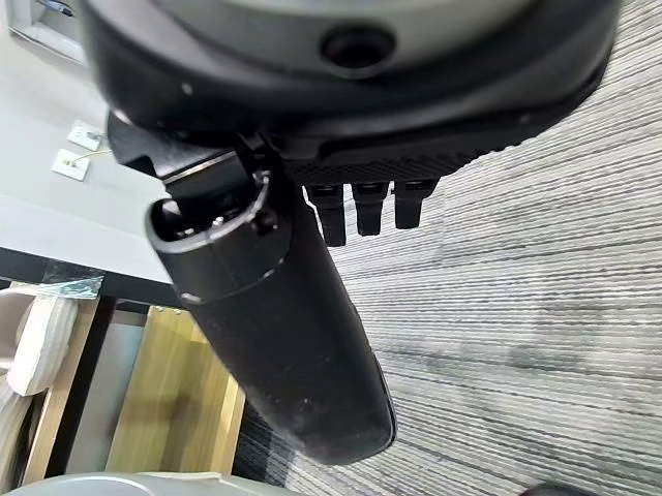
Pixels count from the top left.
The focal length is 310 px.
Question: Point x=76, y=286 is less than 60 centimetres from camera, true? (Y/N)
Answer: Y

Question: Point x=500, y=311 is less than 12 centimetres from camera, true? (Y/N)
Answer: N

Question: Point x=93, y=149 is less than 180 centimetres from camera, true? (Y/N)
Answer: Y

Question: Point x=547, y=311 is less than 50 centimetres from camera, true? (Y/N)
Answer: Y

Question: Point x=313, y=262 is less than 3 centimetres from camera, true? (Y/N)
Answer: N

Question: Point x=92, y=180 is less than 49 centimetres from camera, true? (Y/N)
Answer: N

